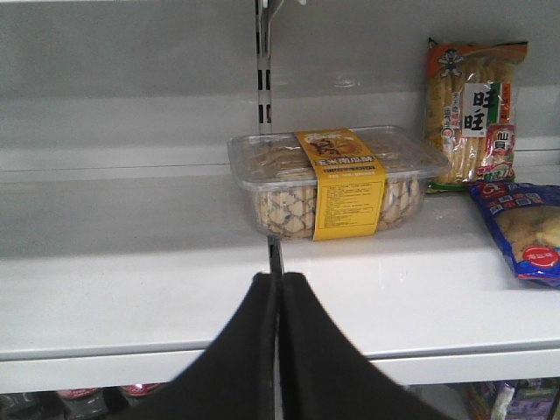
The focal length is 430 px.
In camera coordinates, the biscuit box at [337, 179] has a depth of 445 millimeters.
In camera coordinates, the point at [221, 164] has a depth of 659 millimeters.
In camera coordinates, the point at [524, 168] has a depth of 675 millimeters.
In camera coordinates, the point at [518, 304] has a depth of 397 millimeters.
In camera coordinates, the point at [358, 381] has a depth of 69 millimeters.
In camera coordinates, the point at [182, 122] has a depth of 625 millimeters.
